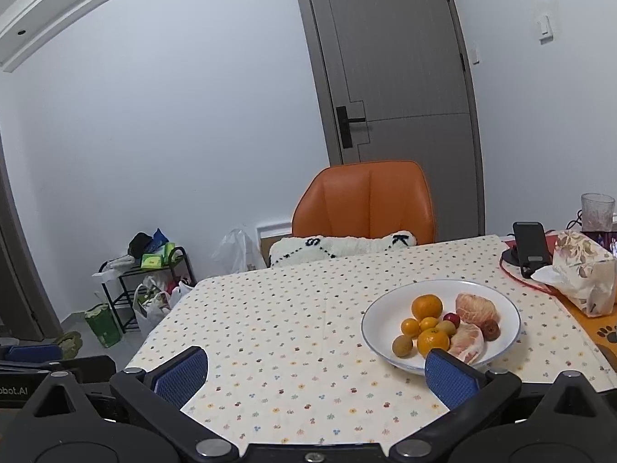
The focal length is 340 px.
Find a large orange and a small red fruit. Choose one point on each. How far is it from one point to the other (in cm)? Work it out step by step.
Large orange: pixel (427, 307), depth ≈ 43.6 cm
Small red fruit: pixel (453, 319), depth ≈ 41.2 cm
Gap in the image plane ≈ 3.2 cm
Depth gap = 43.6 - 41.2 = 2.4 cm
Total distance = √(gap in the image plane² + depth gap²) = √(3.2² + 2.4²) = 4.0 cm
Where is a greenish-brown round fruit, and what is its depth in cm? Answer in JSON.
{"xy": [401, 346], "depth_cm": 39.2}
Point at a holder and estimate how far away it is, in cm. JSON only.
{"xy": [531, 246], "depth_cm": 52.2}
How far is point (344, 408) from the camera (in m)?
0.346
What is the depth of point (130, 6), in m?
1.442
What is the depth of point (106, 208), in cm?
199.2
